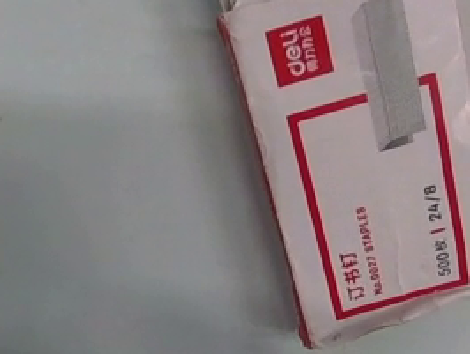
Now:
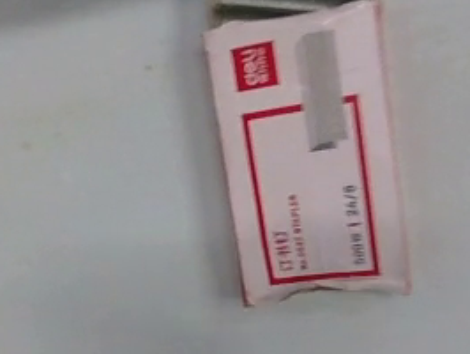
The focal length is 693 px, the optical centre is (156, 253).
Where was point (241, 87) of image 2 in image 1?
moved
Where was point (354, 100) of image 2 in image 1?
moved
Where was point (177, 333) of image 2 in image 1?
out of view
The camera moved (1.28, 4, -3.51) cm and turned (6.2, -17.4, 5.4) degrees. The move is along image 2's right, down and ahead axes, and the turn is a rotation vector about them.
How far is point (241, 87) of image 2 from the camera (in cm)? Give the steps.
Match in image 1: it moved, so can't triangulate
Depth by eye ≈ 16.6 cm
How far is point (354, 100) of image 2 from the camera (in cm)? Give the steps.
Match in image 1: it moved, so can't triangulate
Depth by eye ≈ 16.0 cm
